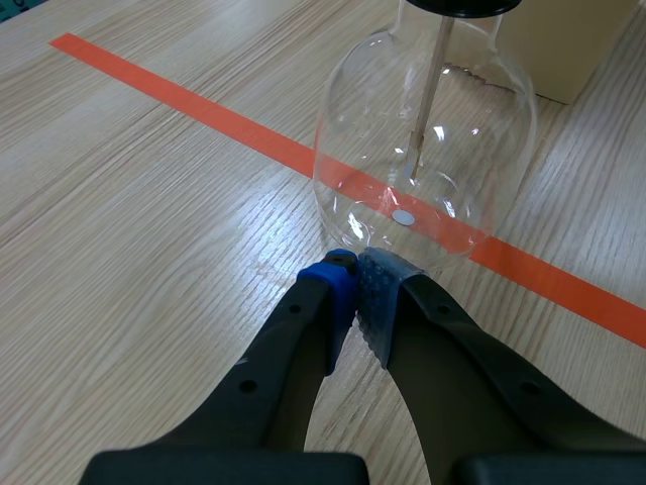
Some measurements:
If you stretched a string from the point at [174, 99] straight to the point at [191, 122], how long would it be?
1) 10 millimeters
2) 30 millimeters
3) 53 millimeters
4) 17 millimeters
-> 2)
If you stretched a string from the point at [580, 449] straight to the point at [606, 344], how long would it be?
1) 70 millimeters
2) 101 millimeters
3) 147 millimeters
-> 3)
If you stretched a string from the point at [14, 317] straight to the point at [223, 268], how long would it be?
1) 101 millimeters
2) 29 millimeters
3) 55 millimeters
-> 1)
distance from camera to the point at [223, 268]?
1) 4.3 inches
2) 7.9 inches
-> 2)
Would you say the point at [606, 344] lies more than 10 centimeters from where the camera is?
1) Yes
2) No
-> 1)
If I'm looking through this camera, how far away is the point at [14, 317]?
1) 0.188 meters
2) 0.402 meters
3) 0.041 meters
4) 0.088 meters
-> 1)
